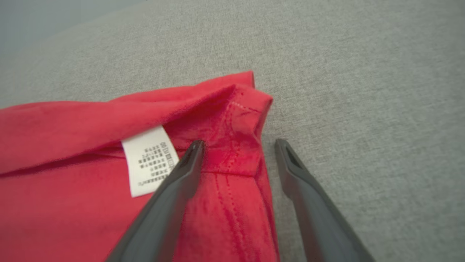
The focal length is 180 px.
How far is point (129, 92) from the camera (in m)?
0.142
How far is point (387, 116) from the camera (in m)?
0.096
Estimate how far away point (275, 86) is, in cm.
11.9
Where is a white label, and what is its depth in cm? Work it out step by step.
Pixel: (148, 159)
Endpoints: (128, 169), (175, 150)
Apparent size = sqrt((175 - 128)^2 + (169 - 150)^2) = 51 px
Actual size ≈ 2.9 cm
Depth = focal length * actual size / apparent size = 180 * 2.9 / 51 = 10.2 cm
